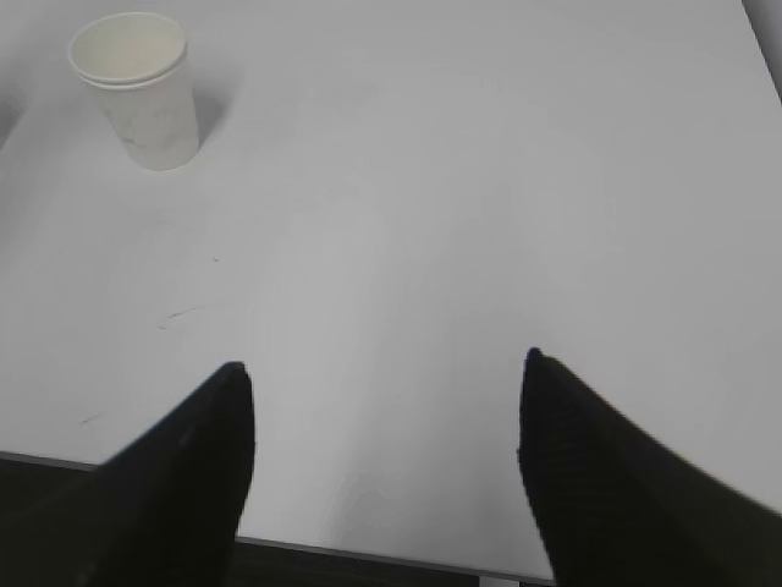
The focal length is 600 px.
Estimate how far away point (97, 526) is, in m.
0.068
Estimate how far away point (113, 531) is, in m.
0.067
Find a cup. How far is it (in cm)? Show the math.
Pixel: (128, 55)
Opposite edges: (106, 113), (185, 62)
Size in the image = √((185 - 106)² + (113 - 62)²) = 94 px
Physical size ≈ 5.9 cm
Depth = focal length × physical size / size in the image = 600 × 5.9 / 94 = 37.7 cm
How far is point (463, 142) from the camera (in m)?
0.485
